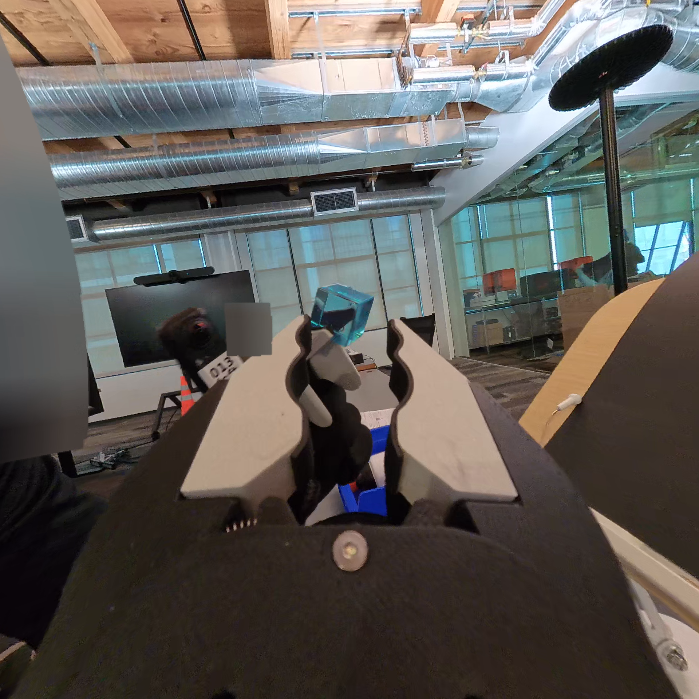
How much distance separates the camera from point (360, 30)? 253.1 centimetres
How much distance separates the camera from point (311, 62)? 231.6 centimetres
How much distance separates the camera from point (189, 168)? 290.5 centimetres
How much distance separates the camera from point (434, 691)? 3.7 centimetres
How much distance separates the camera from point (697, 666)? 24.2 centimetres
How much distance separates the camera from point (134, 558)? 5.2 centimetres
